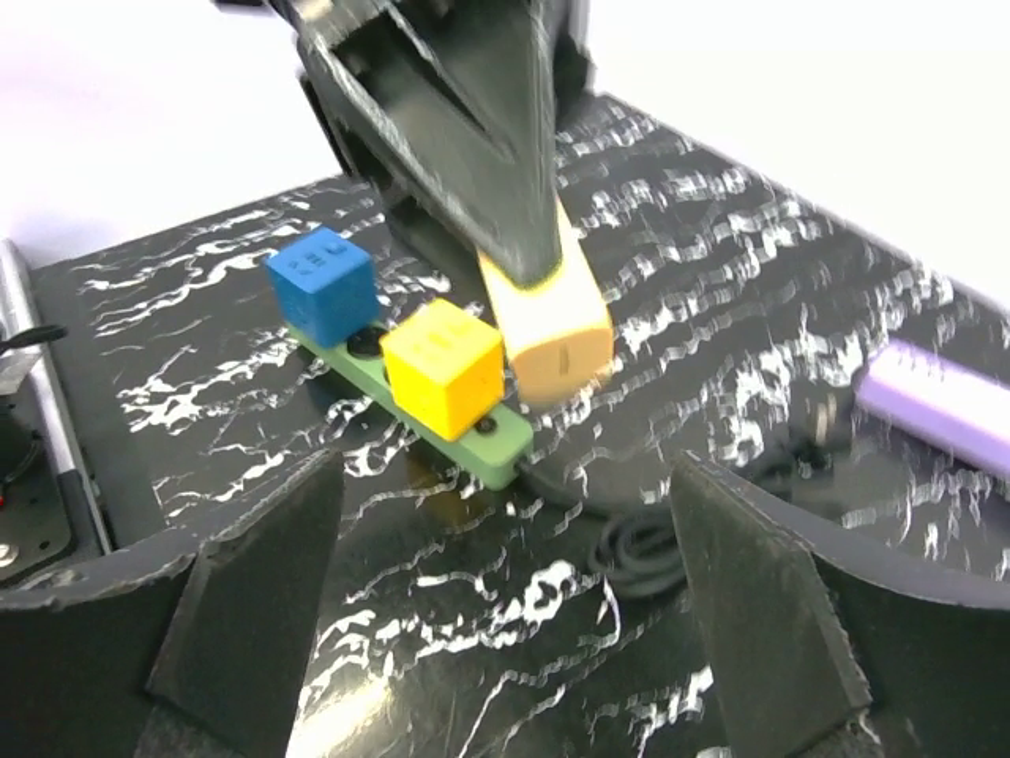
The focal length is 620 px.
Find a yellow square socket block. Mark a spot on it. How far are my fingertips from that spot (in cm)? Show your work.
Where the fingertips would meet: pixel (503, 466), depth ≈ 14.9 cm
Yellow square socket block: pixel (444, 356), depth ≈ 39.7 cm
Ahead = object depth − fingertip depth = 39.7 − 14.9 = 24.8 cm
Right of the fingertips ≈ -4.1 cm
Down from the fingertips ≈ -3.8 cm
Total distance = √(ahead² + right² + down²) = √(24.8² + (-4.1)² + (-3.8)²) = 25.4 cm
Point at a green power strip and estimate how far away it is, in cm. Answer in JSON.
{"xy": [490, 450], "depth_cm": 42.2}
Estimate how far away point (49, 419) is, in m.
0.46
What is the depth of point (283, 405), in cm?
48.4
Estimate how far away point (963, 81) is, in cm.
53.2
